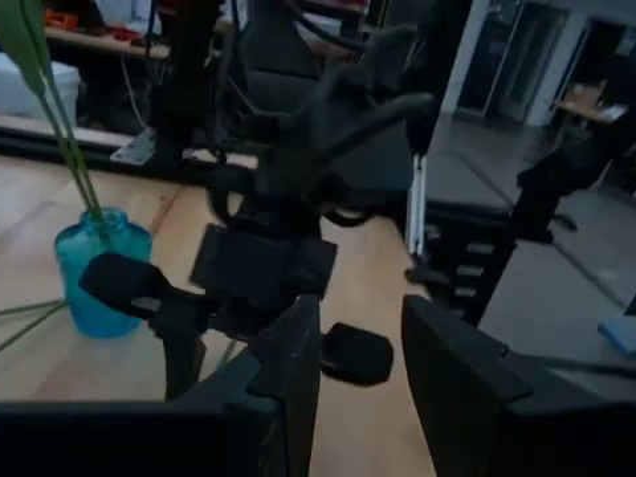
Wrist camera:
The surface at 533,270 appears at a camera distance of 260.0 cm.
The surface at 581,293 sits 245.2 cm from the camera.
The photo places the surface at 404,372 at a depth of 38.2 cm.
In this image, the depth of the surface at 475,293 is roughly 74.5 cm.
